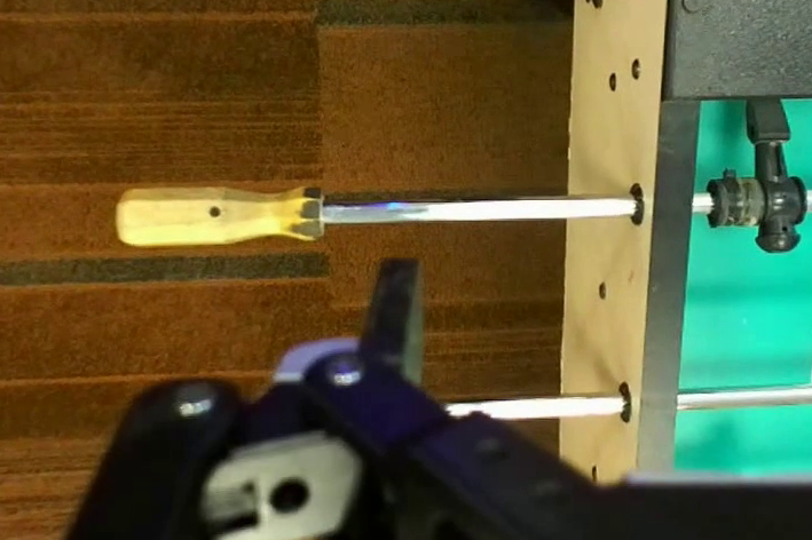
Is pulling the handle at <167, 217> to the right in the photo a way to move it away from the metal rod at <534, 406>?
No

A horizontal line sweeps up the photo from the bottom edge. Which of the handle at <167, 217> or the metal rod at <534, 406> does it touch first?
The metal rod

